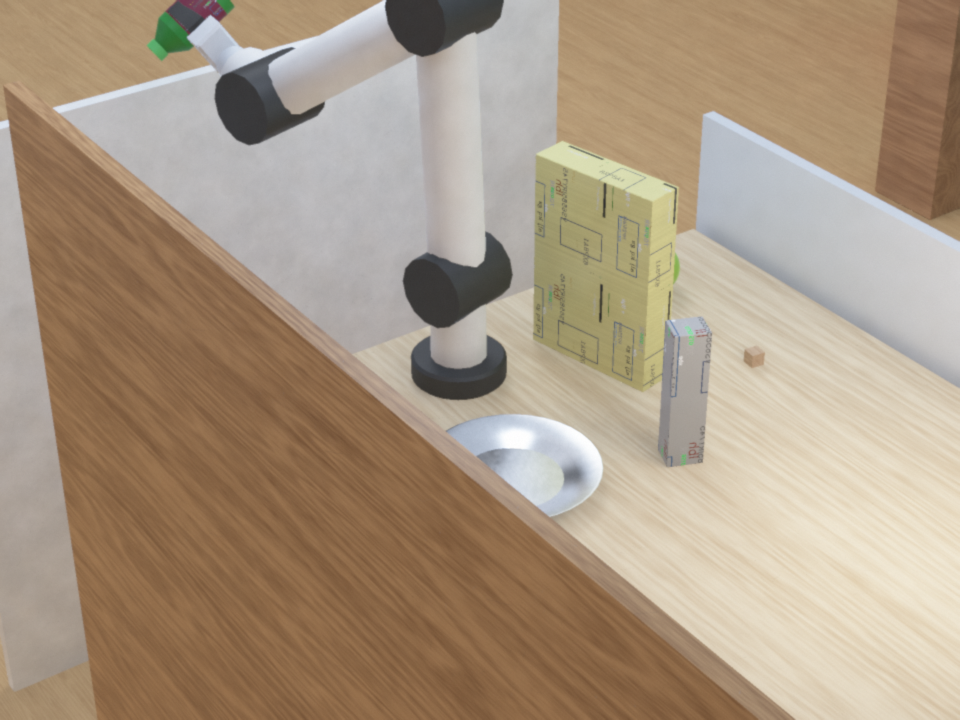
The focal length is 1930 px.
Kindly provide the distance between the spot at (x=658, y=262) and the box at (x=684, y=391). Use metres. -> 0.20 m
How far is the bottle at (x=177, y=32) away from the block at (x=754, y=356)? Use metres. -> 0.90 m
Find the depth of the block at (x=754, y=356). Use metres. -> 2.59 m
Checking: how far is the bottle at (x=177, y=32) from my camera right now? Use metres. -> 2.63 m
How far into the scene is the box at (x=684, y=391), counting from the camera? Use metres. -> 2.35 m
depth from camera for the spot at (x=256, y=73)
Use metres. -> 2.44 m
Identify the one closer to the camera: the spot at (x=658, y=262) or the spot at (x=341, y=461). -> the spot at (x=341, y=461)
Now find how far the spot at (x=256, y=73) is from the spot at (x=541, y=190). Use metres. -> 0.40 m
